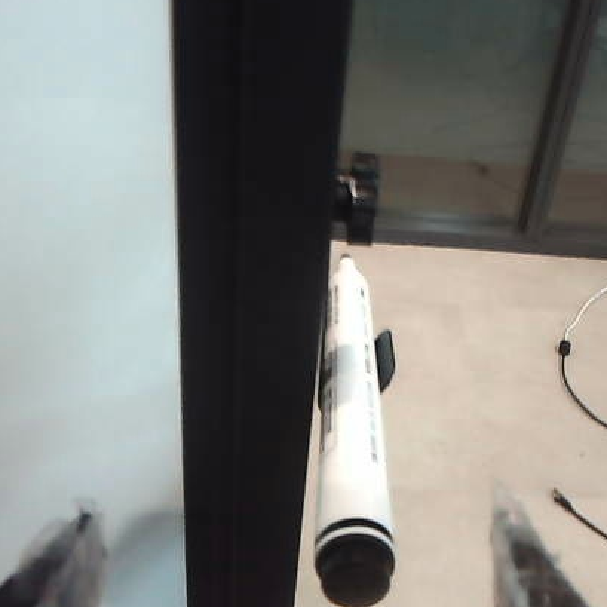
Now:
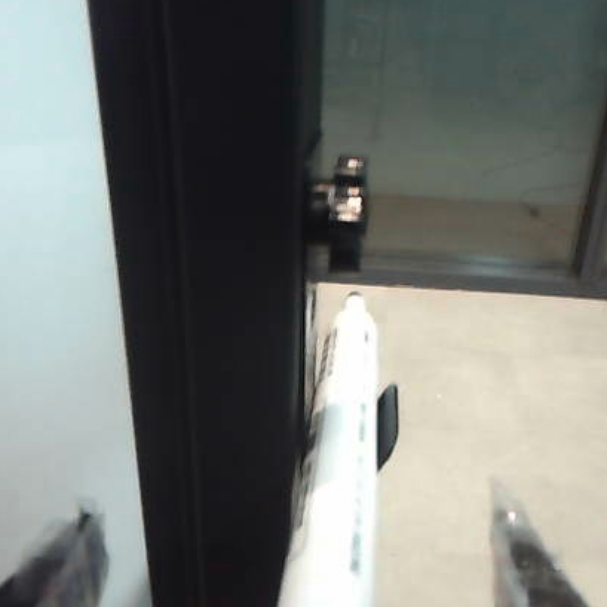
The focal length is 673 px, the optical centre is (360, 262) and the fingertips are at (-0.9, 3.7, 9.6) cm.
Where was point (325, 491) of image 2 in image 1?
[346, 408]
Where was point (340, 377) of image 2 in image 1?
[345, 324]
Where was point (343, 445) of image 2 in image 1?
[356, 375]
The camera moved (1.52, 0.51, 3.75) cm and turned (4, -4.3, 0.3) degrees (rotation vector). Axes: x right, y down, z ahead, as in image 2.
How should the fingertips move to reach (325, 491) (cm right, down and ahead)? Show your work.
In image 1: (346, 408)
Lens distortion: small
Corrected for the turn = (346, 408) rotated by (-4, 4.3, -0.3) degrees = (398, 458)
Parallax in x = 398 − 325 = 73 px
Pixels from centre = 398 − 360 = 38 px
Depth = (focal length × move right − pixels from centre × move ahead) ÷ parallax = (673 × 1.52 − 38 × 3.75) ÷ 73 = (1022.96 − 142.5) ÷ 73 = 880.46 ÷ 73 = 12.1 cm
Right of the camera = (x − centre x) × depth ÷ focal length = (325 − 360) × 12.1 ÷ 673 = -0.6 cm
Down from the camera = (y − centre y) × depth ÷ focal length = (491 − 262) × 12.1 ÷ 673 = 4.1 cm
From the fingertips = (right, down, depth) − fingertips = (-0.6, 4.1, 12.1) − (-0.9, 3.7, 9.6) = (0.3, 0.4, 2.5) cm
Between the fingers? no
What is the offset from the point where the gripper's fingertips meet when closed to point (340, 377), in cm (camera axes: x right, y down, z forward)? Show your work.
In image 1: (345, 324)
Lens distortion: small
Corrected for the turn = (345, 324) rotated by (-4, 4.3, -0.3) degrees = (396, 372)
Parallax in x = 396 − 340 = 56 px
Pixels from centre = 396 − 360 = 36 px
Depth = (focal length × move right − pixels from centre × move ahead) ÷ parallax = (673 × 1.52 − 36 × 3.75) ÷ 56 = (1022.96 − 135) ÷ 56 = 887.96 ÷ 56 = 15.9 cm
Right of the camera = (x − centre x) × depth ÷ focal length = (340 − 360) × 15.9 ÷ 673 = -0.5 cm
Down from the camera = (y − centre y) × depth ÷ focal length = (377 − 262) × 15.9 ÷ 673 = 2.7 cm
From the fingertips = (right, down, depth) − fingertips = (-0.5, 2.7, 15.9) − (-0.9, 3.7, 9.6) = (0.4, -1.0, 6.3) cm
Between the fingers? no
